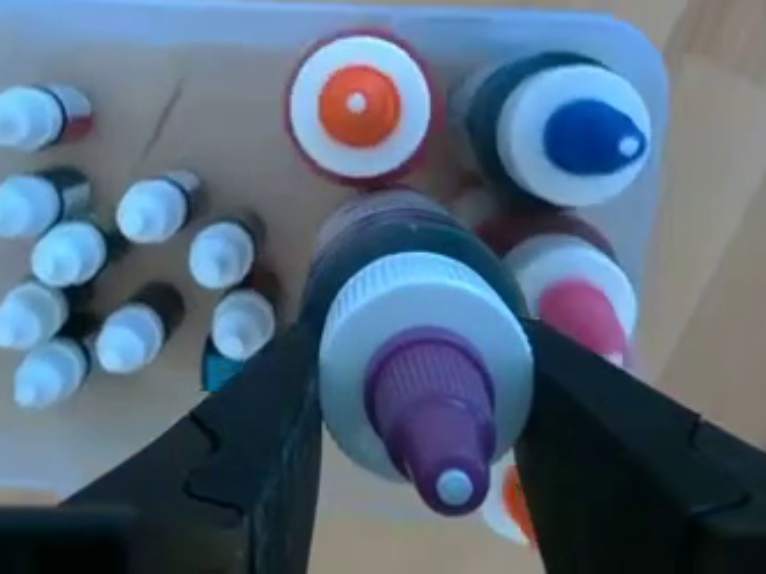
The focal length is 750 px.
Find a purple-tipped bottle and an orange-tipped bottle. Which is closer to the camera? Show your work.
Purple-tipped bottle: at (422, 366), depth ≈ 8.7 cm
Orange-tipped bottle: at (362, 105), depth ≈ 13.4 cm
Compare the depths: 8.7 < 13.4
Closer: purple-tipped bottle
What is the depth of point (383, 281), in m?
0.09
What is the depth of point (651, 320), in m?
0.25
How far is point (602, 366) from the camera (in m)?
0.09
